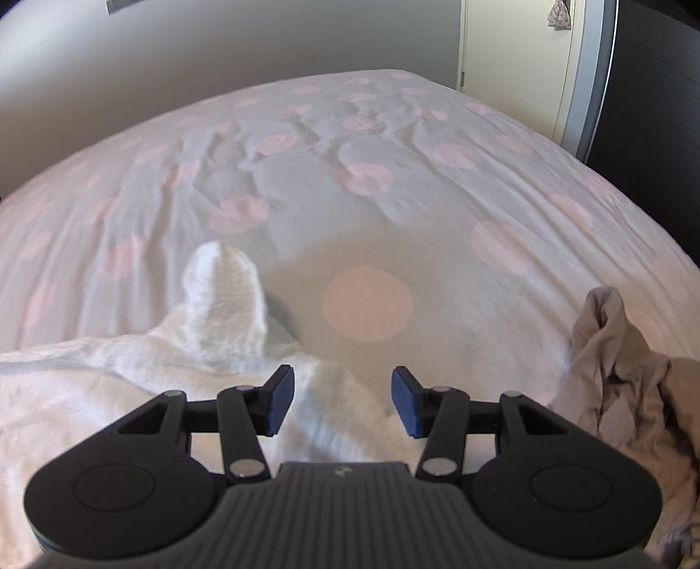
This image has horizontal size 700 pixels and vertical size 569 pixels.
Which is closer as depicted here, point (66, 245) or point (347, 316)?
point (347, 316)

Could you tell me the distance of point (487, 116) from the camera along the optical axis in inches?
21.70

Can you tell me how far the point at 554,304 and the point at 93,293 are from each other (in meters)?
0.462

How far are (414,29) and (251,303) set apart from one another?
197.1cm

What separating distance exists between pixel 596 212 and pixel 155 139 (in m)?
0.832

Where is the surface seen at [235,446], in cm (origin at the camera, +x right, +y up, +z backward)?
(-2.4, -3.3, -6.4)

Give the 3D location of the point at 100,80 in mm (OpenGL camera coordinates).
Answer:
(-1186, 1045, -996)

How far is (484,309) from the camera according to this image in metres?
0.249

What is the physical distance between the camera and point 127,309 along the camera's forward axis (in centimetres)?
26.6

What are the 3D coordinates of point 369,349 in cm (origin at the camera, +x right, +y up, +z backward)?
(1.9, -3.9, -23.2)

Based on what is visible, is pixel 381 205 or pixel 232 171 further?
pixel 232 171

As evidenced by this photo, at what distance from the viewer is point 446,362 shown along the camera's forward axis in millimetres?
222

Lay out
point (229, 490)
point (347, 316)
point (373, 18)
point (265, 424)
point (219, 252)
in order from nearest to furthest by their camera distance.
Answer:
point (229, 490)
point (265, 424)
point (219, 252)
point (347, 316)
point (373, 18)

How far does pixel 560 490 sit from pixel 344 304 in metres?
0.222

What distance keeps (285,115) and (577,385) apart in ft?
2.037

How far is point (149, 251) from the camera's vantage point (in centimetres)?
31.7

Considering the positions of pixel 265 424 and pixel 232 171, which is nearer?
pixel 265 424

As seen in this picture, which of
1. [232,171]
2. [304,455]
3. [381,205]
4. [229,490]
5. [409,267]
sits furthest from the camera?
[232,171]

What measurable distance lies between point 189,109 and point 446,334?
34.16 inches

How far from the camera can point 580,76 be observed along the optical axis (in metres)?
0.908

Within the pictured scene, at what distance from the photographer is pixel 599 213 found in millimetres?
337

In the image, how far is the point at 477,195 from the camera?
13.85 inches

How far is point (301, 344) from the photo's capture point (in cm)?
23.8
